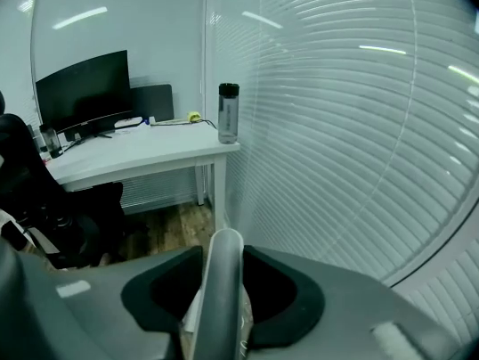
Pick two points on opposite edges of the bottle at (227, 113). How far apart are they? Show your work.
Real size ~ 21.0 cm
Edge pixels: (227, 143), (229, 83)
Apparent size = sqrt((229 - 227)**2 + (143 - 83)**2) = 60 px
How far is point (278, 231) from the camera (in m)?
0.48
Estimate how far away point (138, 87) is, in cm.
66.8
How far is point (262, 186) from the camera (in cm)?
53.6
